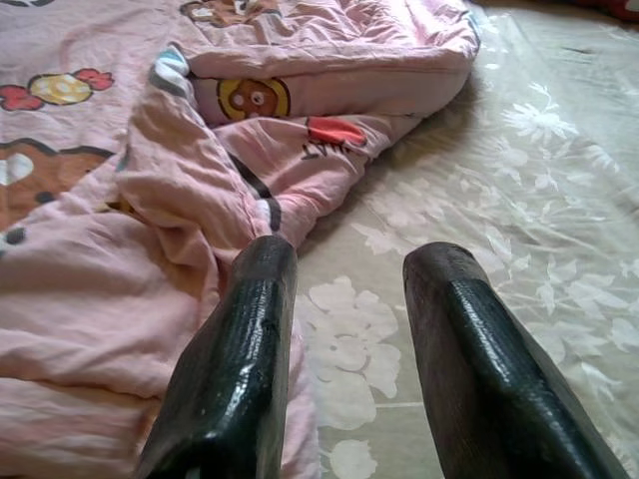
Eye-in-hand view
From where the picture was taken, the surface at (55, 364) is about 20.6 centimeters away.
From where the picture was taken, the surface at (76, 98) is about 45.1 centimeters away.
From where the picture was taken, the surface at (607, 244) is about 40.2 centimeters away.
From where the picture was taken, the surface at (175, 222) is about 27.3 centimeters away.
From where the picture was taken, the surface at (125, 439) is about 21.1 centimeters away.
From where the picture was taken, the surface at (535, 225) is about 41.5 centimeters away.
